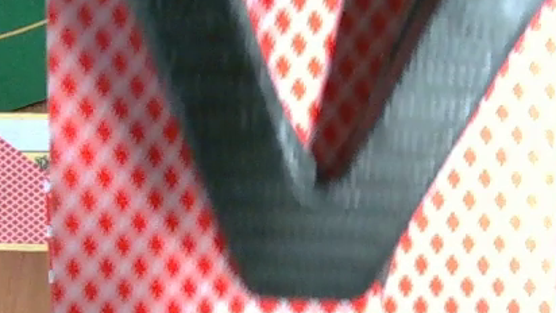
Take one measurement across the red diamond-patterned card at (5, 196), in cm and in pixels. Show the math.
Actual span ≈ 6.4 cm
Edge pixels: (5, 114), (5, 250)
Span in the image = 250 - 114 = 136 px
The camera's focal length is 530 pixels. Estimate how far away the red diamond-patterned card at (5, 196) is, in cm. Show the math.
Depth = focal length × actual span / span in the image = 530 × 6.4 / 136 = 24.9 cm
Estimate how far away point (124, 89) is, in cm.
6.2
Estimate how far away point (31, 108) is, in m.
0.261
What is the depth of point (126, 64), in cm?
6.1
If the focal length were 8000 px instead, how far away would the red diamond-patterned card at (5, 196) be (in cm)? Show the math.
Depth = focal length × actual span / span in the image = 8000 × 6.4 / 136 = 376.5 cm
